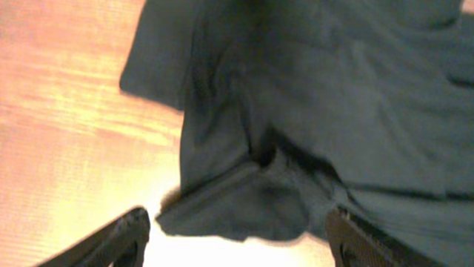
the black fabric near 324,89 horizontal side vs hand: right
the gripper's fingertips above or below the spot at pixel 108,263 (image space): above
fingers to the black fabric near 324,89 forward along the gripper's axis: 18.5 centimeters
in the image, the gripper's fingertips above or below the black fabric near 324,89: below
